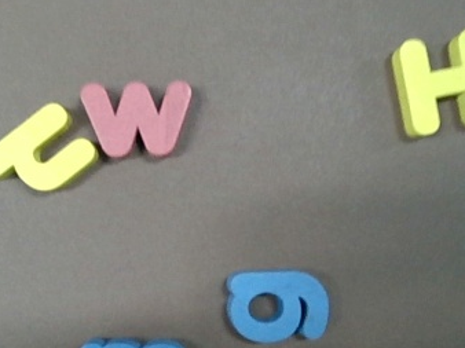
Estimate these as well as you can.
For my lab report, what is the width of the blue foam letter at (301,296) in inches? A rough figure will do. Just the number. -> 1
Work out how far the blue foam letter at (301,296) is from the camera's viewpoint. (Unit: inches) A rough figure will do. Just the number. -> 7
